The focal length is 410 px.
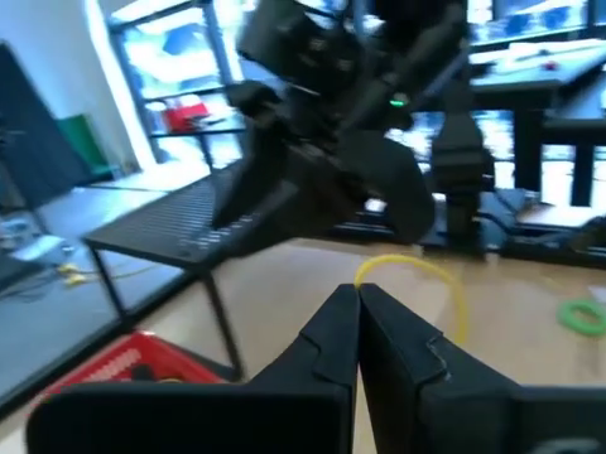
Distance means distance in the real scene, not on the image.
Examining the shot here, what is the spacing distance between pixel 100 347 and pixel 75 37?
4.829m

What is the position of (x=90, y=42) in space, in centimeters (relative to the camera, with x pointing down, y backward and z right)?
(-197.6, -443.1, -227.2)

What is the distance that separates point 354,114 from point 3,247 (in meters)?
3.630

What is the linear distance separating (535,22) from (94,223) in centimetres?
343.8

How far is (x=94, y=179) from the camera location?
4684 millimetres

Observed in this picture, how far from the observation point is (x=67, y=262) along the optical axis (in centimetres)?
307.3

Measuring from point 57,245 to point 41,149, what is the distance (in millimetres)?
1525

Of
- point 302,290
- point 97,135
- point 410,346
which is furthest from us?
point 97,135

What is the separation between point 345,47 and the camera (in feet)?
0.732

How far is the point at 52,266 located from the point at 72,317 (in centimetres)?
93.0

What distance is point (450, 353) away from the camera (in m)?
0.067

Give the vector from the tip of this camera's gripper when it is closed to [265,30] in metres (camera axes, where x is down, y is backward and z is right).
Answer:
(-0.123, -0.107, -0.033)

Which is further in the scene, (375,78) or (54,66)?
(54,66)

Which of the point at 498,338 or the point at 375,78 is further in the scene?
the point at 498,338

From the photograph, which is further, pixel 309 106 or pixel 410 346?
pixel 309 106

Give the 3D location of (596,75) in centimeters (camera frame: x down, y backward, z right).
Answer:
(-42.2, -109.9, 81.5)

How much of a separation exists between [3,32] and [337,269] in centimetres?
471.4

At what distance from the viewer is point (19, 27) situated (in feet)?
13.017

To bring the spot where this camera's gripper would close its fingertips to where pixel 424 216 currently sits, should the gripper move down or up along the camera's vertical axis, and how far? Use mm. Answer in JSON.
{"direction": "up", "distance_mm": 26}

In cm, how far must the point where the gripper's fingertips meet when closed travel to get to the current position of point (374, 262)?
49.6

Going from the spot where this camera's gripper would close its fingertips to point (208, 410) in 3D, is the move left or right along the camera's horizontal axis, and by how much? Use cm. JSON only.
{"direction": "left", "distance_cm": 2.2}

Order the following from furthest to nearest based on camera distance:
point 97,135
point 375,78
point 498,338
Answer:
point 97,135 > point 498,338 > point 375,78

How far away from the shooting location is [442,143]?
517mm

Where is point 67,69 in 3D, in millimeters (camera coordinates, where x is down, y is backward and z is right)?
(-1642, -4337, -2459)

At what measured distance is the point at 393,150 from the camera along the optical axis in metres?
0.186

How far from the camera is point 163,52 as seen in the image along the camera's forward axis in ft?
14.308

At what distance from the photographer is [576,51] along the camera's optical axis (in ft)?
3.514
